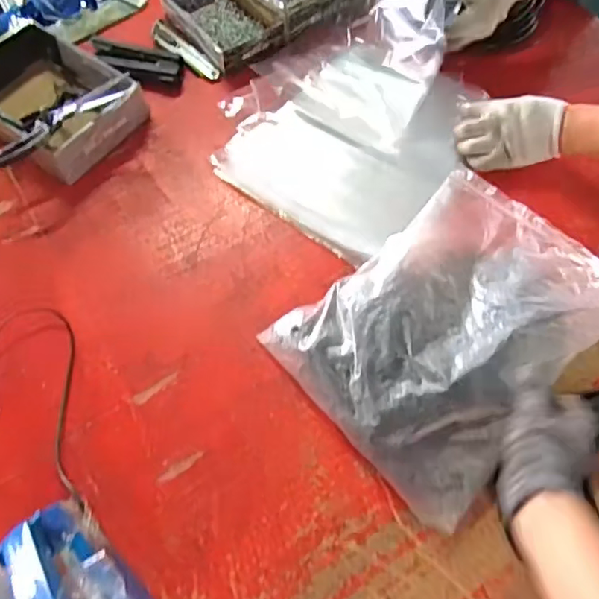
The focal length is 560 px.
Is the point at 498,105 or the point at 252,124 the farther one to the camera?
the point at 252,124

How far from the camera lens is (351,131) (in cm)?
80.8

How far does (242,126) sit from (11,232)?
349 mm

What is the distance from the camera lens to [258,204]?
2.499 ft

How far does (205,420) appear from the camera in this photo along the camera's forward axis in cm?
64.4

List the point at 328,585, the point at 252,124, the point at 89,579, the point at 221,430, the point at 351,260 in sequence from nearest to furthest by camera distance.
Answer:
the point at 89,579 < the point at 328,585 < the point at 221,430 < the point at 351,260 < the point at 252,124

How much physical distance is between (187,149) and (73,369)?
0.34m

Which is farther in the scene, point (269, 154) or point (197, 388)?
point (269, 154)

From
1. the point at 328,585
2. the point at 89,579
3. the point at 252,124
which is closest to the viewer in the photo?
the point at 89,579

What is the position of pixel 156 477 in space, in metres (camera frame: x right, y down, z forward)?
(-0.152, 0.187, 0.614)

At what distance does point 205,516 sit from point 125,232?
0.37m

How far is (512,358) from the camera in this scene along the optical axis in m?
0.59

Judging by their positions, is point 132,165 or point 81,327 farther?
point 132,165

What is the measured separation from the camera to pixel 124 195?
2.522 feet

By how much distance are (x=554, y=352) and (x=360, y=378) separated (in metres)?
0.21

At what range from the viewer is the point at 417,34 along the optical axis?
2.628ft

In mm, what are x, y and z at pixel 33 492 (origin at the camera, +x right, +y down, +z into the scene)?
(-282, 202, 610)

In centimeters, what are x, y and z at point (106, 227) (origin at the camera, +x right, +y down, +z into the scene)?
(-25.9, -9.8, 74.6)

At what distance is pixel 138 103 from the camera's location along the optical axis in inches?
31.31

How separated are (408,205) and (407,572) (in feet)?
1.43

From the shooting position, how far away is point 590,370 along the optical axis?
66.3 centimetres

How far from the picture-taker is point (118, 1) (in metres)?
0.91

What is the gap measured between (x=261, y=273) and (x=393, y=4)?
0.46 m
